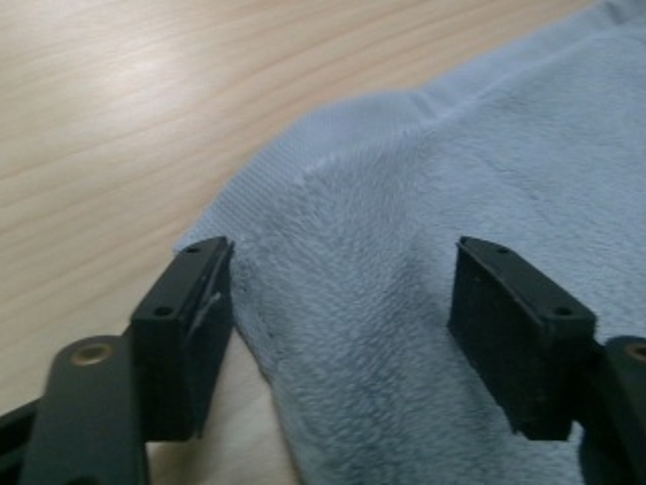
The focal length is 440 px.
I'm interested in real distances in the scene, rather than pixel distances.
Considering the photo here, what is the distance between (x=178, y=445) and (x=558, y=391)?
7.5cm

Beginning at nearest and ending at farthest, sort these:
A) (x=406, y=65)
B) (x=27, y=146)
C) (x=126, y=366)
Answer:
(x=126, y=366) < (x=27, y=146) < (x=406, y=65)

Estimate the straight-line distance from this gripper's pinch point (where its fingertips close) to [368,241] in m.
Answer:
0.010

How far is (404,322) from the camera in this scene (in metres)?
0.100

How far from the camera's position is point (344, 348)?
9.3 cm

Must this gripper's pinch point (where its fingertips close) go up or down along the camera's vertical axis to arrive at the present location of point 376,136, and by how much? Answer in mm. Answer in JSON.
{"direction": "up", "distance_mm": 41}

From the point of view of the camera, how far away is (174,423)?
69mm

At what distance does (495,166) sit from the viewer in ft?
0.488

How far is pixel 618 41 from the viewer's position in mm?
208

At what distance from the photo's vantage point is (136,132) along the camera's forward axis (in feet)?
0.451

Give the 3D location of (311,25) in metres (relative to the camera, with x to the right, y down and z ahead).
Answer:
(-0.005, -0.093, 0.186)

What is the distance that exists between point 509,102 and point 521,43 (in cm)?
4.2

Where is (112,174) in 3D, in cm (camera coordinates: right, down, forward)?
(-6.3, -2.0, 12.7)

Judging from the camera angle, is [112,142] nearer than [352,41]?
Yes

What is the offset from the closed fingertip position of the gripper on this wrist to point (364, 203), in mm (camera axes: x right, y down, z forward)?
(7, -17, 9)

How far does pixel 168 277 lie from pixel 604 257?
120mm

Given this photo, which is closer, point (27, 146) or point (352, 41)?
point (27, 146)

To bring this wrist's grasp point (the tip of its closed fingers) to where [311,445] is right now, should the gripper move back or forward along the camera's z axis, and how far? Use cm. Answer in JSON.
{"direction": "back", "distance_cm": 2.9}

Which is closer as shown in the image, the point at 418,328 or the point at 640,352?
the point at 640,352

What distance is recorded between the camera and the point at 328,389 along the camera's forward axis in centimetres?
8.9

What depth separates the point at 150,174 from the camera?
130mm

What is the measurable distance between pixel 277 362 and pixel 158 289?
0.031 metres

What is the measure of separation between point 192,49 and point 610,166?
6.34 inches

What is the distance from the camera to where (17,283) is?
10.5 centimetres

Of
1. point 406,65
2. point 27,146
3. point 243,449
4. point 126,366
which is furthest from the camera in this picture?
point 406,65

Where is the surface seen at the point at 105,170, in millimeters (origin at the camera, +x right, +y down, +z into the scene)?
(-65, -22, 128)
